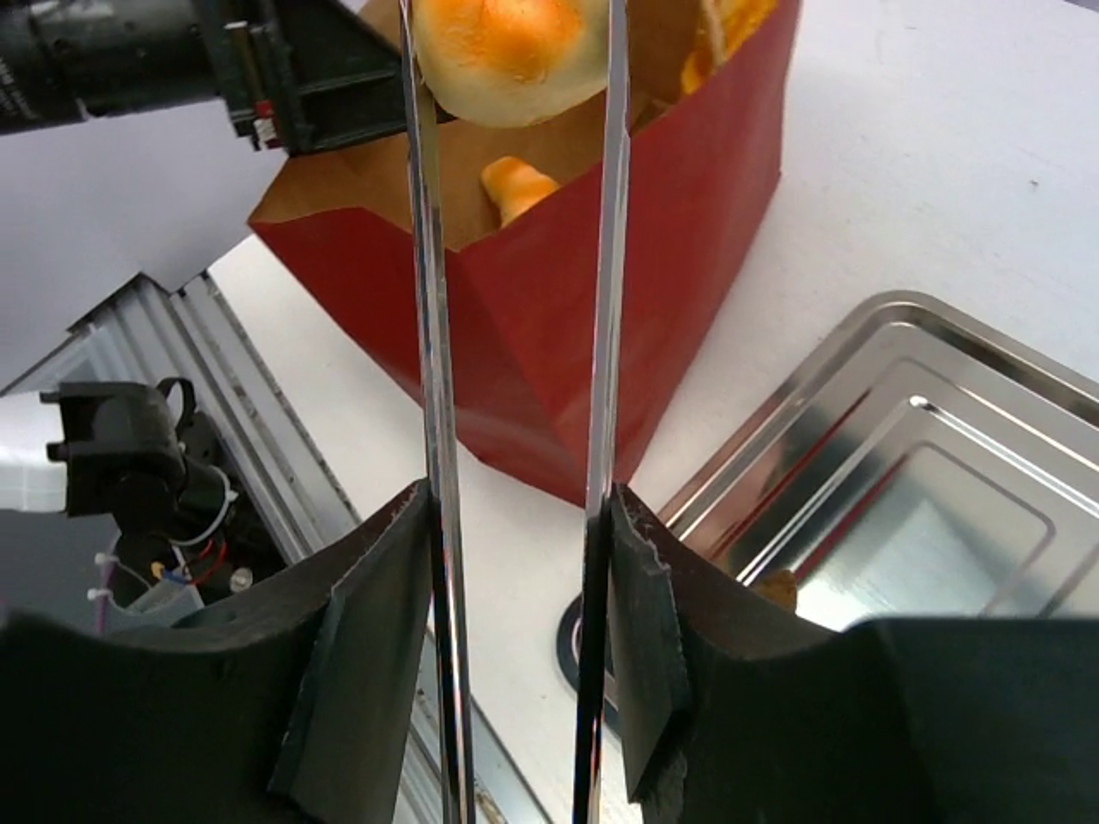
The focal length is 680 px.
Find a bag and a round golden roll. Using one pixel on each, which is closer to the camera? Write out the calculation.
Bag: at (333, 218), depth ≈ 26.1 cm
Round golden roll: at (505, 64), depth ≈ 16.1 cm
Comparison: 16.1 < 26.1
Closer to the camera: round golden roll
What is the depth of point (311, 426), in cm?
56.5
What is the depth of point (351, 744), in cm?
6.6
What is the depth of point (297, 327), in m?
0.622
